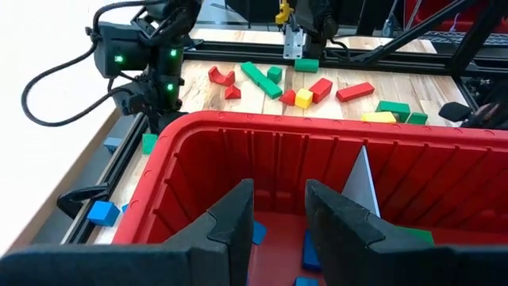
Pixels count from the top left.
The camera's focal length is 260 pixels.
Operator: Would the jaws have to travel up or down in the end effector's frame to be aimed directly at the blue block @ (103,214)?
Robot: Down.
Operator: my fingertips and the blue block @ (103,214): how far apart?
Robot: ~394 millimeters.
